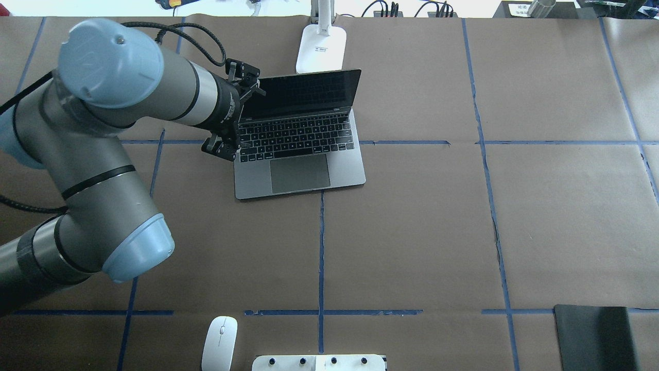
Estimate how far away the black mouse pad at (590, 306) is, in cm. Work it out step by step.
Edge pixels: (553, 306), (626, 306)
Real size ≈ 15.0 cm
Size in the image = 626 - 553 = 73 px
Focal length ≈ 360 px
Distance = focal length · real size / size in the image = 360 · 15.0 / 73 = 74.0 cm
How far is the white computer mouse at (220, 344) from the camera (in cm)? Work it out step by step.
Edge pixels: (205, 341), (235, 346)
Real size ≈ 5.8 cm
Size in the image = √((235 - 205)² + (346 - 341)²) = 30 px
Distance = focal length · real size / size in the image = 360 · 5.8 / 30 = 69.6 cm
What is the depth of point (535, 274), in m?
0.79
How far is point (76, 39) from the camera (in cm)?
31.6
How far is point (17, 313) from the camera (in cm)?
74.7
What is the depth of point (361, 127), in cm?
91.4
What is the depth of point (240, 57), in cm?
98.5
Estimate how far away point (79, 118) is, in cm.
35.2
